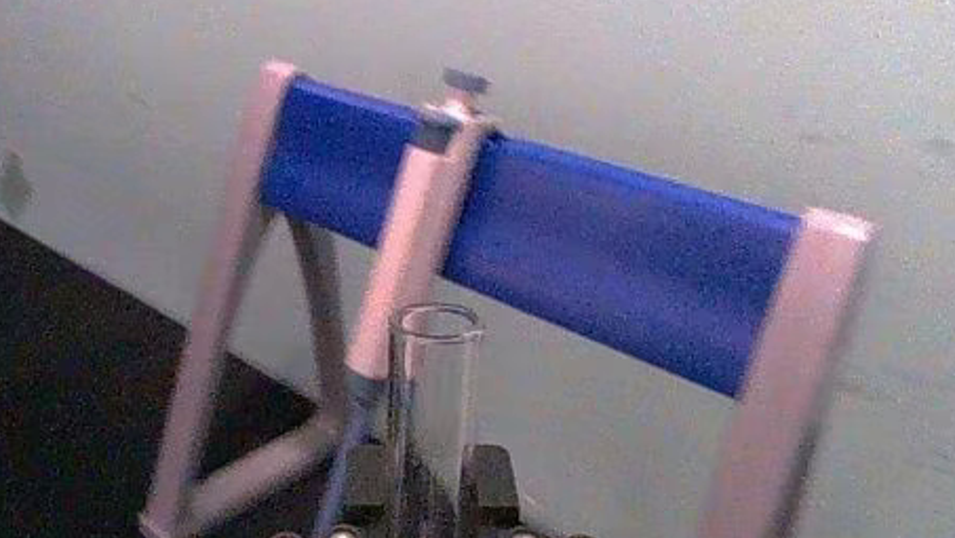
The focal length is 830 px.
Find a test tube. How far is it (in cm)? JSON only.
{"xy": [433, 349], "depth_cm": 13.9}
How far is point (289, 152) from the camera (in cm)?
43.1
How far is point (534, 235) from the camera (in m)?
0.34
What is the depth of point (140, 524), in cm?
48.8
